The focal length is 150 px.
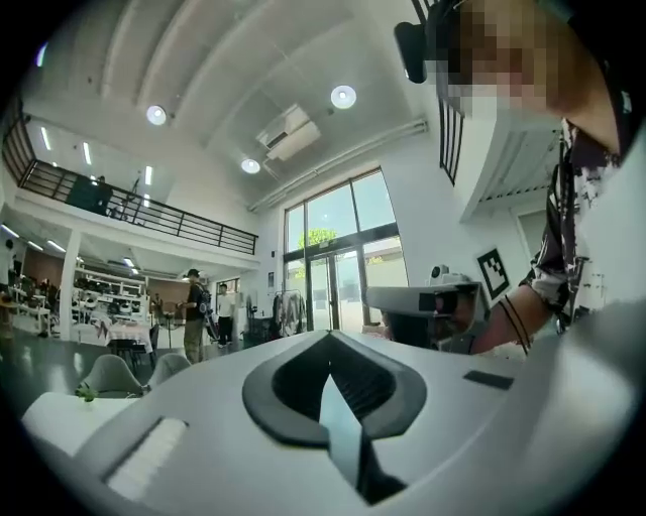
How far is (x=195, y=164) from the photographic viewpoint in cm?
379.5

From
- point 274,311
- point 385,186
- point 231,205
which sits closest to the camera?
point 385,186

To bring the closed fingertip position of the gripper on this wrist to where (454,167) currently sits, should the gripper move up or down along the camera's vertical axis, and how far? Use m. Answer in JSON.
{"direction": "up", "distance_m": 1.651}

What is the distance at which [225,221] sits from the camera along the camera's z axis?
476.4 cm

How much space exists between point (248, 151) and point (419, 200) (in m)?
5.554

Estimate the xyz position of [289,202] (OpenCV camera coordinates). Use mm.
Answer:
(-1262, -1880, 5110)

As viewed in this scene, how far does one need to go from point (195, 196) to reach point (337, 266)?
510.9 centimetres

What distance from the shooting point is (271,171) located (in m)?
4.575

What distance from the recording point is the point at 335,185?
4.451 m

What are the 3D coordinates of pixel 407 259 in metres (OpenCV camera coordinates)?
(1.663, 0.086, 2.861)

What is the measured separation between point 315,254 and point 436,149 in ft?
13.849

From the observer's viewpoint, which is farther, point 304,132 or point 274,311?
point 274,311

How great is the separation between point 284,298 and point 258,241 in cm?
292.7

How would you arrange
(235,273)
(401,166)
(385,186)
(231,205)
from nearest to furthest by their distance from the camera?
(401,166) < (385,186) < (231,205) < (235,273)

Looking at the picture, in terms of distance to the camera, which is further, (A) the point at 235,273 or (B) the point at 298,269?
(A) the point at 235,273

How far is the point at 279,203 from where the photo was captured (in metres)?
5.391

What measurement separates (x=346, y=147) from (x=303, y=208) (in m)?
2.404

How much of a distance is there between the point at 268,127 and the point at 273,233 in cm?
336.3

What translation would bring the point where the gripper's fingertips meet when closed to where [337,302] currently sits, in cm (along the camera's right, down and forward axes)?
(31.7, 118.4, 371.9)

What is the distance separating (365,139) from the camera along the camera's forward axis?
3569 mm

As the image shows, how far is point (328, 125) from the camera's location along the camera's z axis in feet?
11.739

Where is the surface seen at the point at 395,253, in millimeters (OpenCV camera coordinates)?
(1590, -42, 3272)

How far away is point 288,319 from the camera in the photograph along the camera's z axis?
3641mm

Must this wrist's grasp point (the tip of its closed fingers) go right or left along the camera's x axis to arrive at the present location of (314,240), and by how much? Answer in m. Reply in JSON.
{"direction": "left", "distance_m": 0.333}

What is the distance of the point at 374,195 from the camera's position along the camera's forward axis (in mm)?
3747

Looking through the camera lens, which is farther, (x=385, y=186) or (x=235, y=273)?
(x=235, y=273)

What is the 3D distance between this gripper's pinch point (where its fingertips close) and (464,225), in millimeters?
3508
